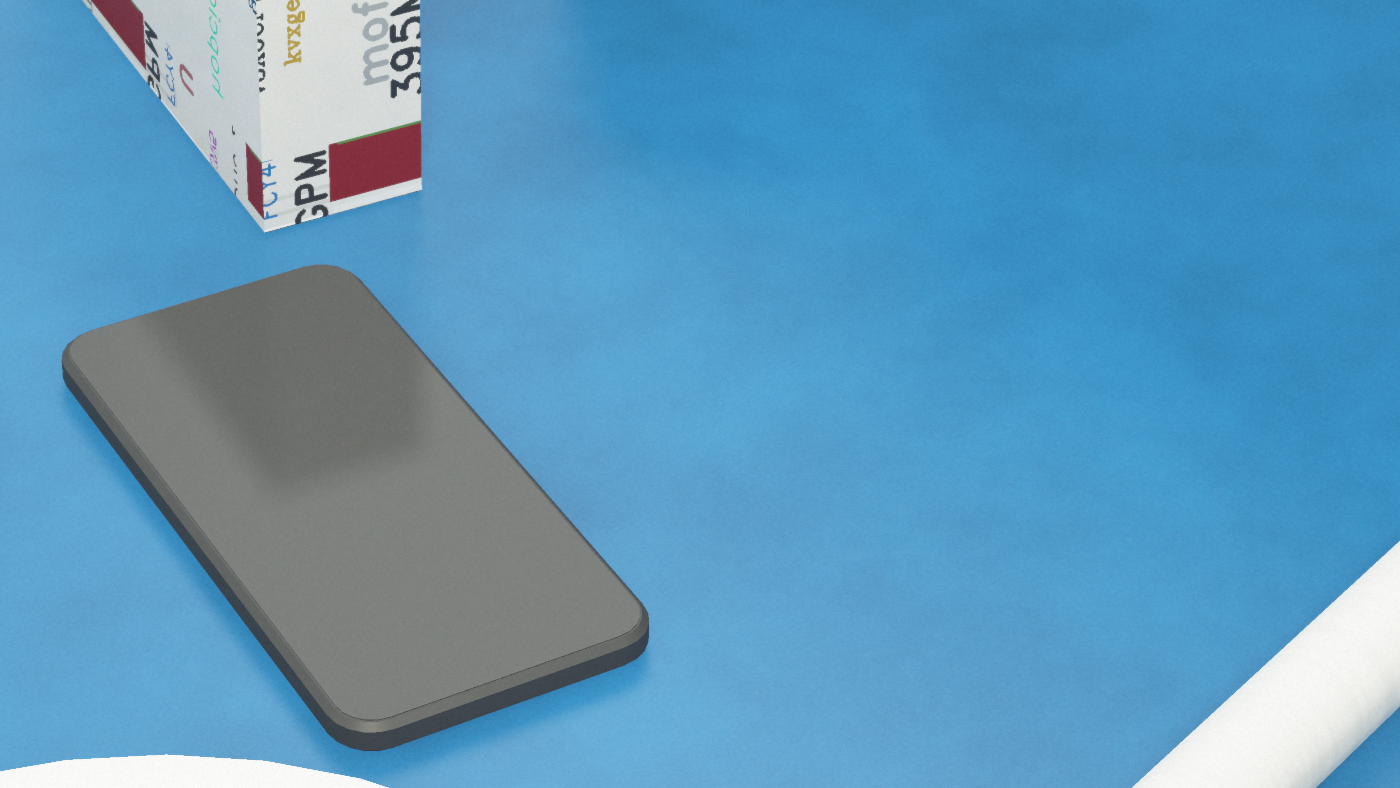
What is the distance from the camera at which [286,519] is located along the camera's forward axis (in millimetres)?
896

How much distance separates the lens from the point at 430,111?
3.412 feet

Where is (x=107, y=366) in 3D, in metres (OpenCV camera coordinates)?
(-0.134, -0.006, 0.938)

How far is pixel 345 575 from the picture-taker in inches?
34.72

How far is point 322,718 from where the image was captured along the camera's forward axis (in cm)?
85.2

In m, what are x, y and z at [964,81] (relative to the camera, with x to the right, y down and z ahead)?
(0.067, -0.080, 1.059)

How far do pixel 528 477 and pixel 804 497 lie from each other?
62mm

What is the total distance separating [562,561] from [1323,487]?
0.574 ft

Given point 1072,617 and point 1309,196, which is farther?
point 1309,196

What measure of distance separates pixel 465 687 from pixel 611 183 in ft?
0.654

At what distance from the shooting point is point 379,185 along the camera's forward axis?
100.4 centimetres

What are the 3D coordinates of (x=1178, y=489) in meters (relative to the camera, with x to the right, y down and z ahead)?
(0.107, 0.021, 0.928)

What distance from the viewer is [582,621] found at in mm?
872

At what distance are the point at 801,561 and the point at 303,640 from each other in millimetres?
113

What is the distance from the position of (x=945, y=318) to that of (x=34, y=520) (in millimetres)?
220

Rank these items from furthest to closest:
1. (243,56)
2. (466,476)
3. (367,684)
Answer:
(243,56)
(466,476)
(367,684)

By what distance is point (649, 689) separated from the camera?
868mm

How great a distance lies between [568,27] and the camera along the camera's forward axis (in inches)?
42.27

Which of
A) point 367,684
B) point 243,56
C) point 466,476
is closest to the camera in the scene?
point 367,684

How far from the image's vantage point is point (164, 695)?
33.93 inches

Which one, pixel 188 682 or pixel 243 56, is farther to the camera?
pixel 243 56

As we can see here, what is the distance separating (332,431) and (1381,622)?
0.235 m
